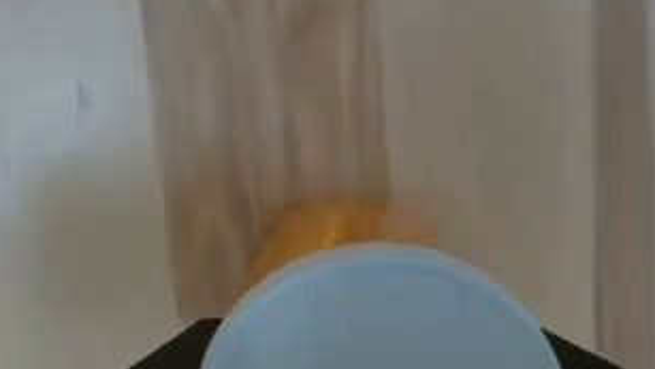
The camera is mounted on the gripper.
The z-distance from the camera to the surface at [376, 363] is 7.9 centimetres.
From the viewpoint of this photo, the surface at [58, 139] is 13.9 centimetres away.
Of the surface at [272, 335] and the surface at [291, 101], the lower depth value goes to the surface at [272, 335].
